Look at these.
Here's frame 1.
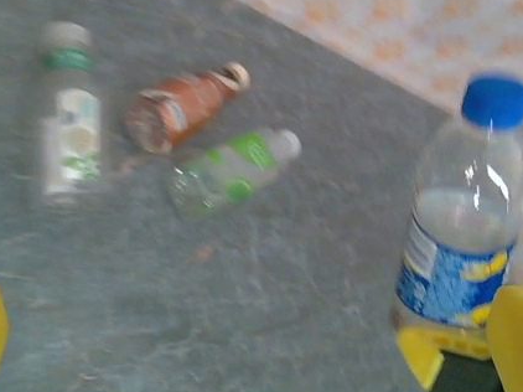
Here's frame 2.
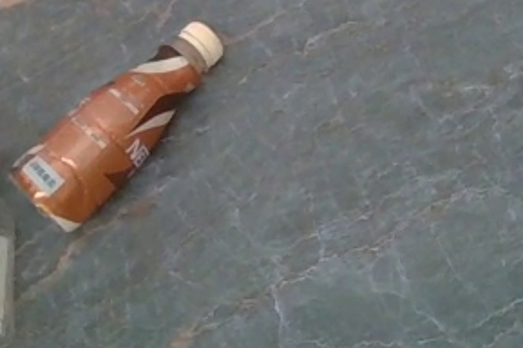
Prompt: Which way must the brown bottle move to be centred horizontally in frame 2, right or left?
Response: Right

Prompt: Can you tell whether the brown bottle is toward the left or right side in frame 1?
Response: Left

